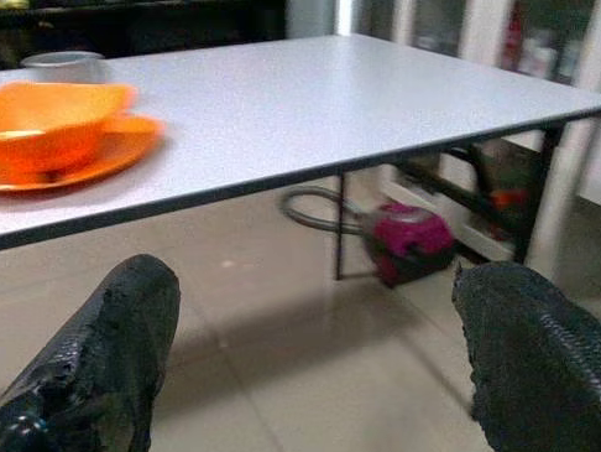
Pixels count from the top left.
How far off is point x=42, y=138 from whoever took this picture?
0.443 m
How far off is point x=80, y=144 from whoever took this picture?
0.479 m
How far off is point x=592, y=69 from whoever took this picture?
1.077 m
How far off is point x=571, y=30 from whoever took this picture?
1.133 m
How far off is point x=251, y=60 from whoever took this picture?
0.947 m
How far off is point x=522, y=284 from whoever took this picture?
0.084 m
